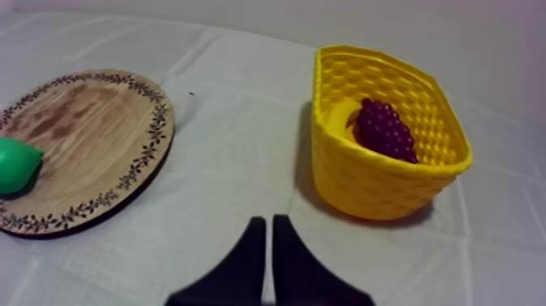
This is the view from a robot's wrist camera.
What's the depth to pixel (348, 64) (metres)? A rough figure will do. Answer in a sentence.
It's roughly 0.42 metres from the lens.

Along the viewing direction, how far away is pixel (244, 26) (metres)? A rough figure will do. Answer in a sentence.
It's roughly 0.61 metres from the lens.

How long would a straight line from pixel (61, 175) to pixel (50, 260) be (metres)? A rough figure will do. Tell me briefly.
Estimated: 0.11 metres.

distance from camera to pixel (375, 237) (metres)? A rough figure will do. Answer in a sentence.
Its depth is about 0.32 metres.

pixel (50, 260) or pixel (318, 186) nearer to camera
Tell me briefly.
Pixel (50, 260), I think.

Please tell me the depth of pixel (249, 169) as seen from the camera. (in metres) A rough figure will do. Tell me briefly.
Maybe 0.36 metres.

